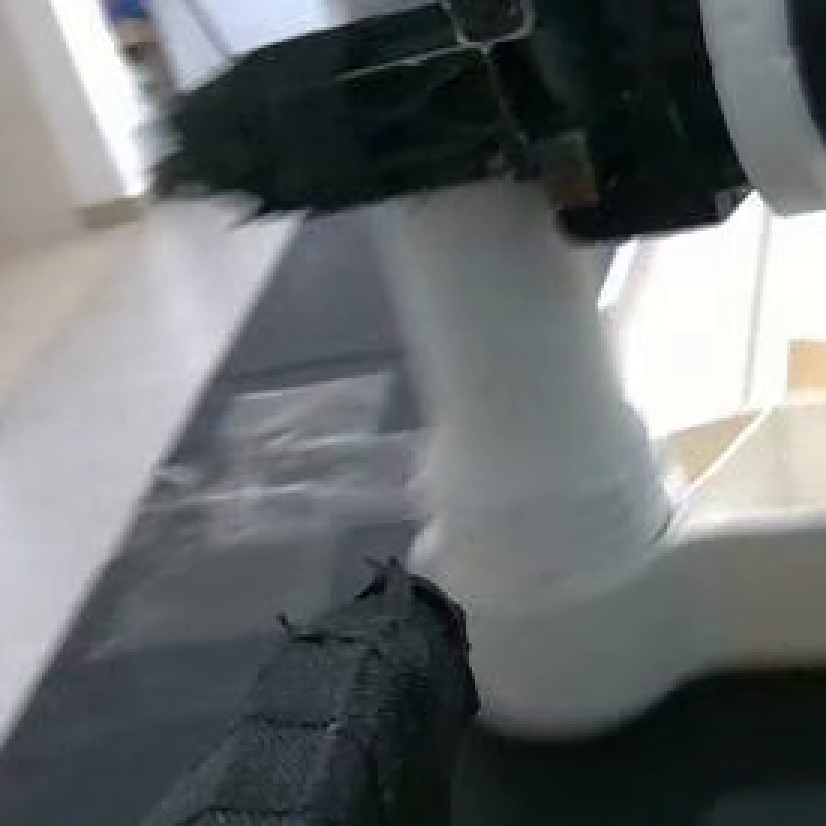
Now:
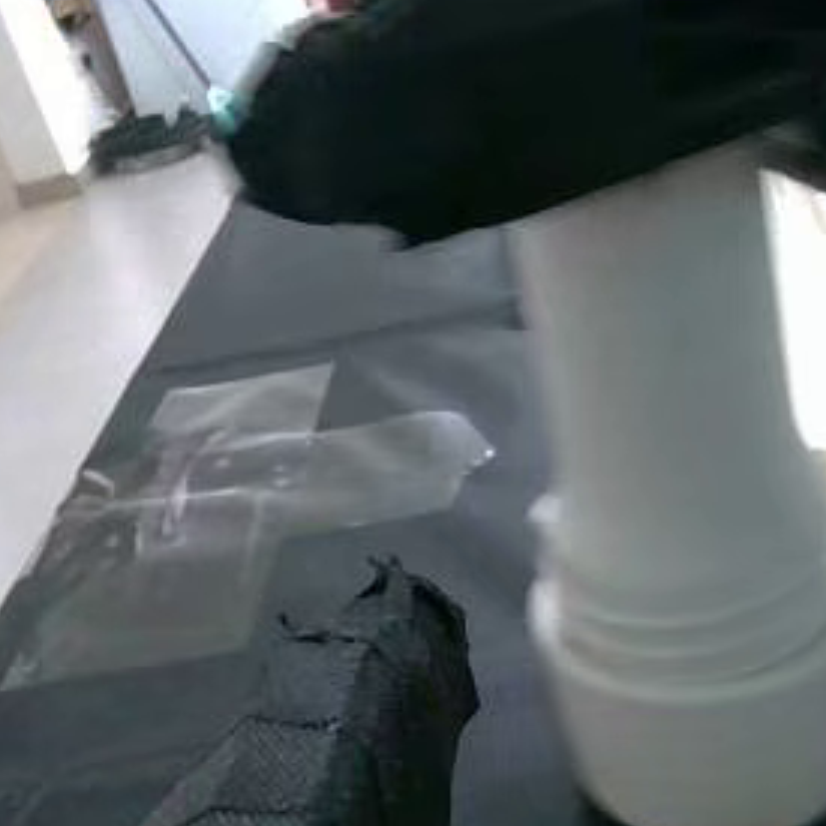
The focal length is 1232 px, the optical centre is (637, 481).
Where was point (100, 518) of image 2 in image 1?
[176, 510]
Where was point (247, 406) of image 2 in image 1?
[312, 411]
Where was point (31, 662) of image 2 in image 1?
[115, 636]
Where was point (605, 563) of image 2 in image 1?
moved
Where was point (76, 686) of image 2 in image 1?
[159, 656]
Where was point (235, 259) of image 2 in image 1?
[299, 277]
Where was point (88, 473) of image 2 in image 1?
[161, 471]
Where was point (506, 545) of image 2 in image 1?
hidden
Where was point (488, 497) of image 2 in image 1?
hidden
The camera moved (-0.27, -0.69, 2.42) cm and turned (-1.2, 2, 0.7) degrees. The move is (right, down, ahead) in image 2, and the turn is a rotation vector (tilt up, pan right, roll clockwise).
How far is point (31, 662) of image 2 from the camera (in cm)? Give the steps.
Match in image 1: (115, 636)
Lens distortion: small
Without the rotation = (115, 636) rotated by (1.2, -2, -0.7) degrees = (67, 619)
Shift in y = 619 - 662 = -43 px
Pixels from centre = 619 - 481 = 138 px
Depth = (focal length * move down - pixels from centre * move ahead) / shift = (1232 * (-0.69) - 138 * 2.42) / (-43) = (-850.08 - 333.96) / (-43) = -1184.04 / (-43) = 27.5 cm
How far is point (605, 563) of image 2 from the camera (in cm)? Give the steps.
Match in image 1: it moved, so can't triangulate
Estimated depth: about 20.0 cm
